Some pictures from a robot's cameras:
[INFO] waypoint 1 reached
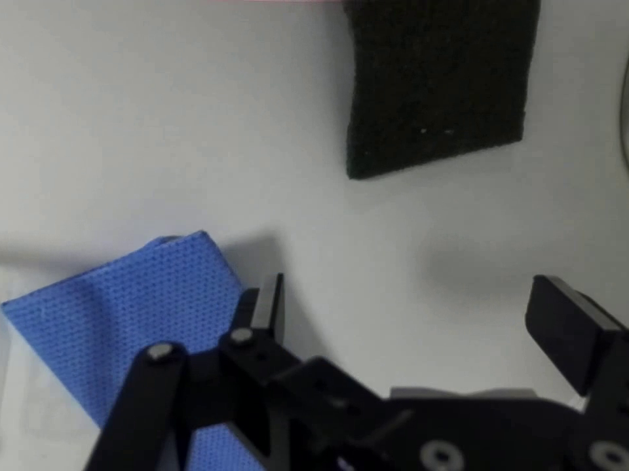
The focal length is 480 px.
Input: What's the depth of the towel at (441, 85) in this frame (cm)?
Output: 26.5 cm
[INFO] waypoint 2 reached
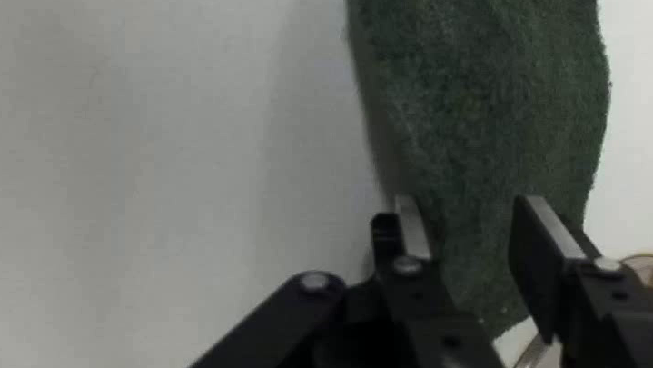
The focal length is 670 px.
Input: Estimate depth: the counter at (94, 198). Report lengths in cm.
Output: 15.3 cm
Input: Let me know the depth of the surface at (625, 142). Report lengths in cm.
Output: 28.5 cm
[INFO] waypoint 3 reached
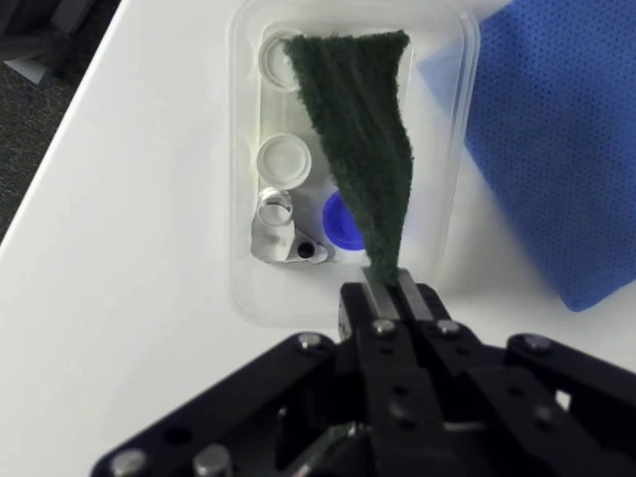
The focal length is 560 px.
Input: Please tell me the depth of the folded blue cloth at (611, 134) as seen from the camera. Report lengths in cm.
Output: 31.6 cm
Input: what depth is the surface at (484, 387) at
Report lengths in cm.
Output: 10.1 cm
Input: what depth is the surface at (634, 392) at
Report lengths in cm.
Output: 10.9 cm
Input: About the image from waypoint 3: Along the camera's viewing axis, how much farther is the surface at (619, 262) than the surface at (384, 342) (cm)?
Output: 23.5 cm
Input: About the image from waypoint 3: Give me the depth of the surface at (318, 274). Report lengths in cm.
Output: 35.8 cm
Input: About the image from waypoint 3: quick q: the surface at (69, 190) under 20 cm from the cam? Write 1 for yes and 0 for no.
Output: 0
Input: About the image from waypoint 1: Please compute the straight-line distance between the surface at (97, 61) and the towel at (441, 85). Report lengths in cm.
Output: 17.4 cm
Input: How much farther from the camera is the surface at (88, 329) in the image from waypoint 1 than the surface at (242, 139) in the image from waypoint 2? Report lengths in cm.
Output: 6.9 cm
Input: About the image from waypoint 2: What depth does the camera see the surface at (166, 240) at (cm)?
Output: 16.6 cm
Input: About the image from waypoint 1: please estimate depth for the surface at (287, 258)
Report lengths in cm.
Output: 28.1 cm
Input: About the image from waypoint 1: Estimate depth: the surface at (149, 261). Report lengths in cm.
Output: 22.7 cm
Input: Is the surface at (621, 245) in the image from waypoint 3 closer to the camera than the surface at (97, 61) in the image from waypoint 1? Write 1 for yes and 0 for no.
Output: 0
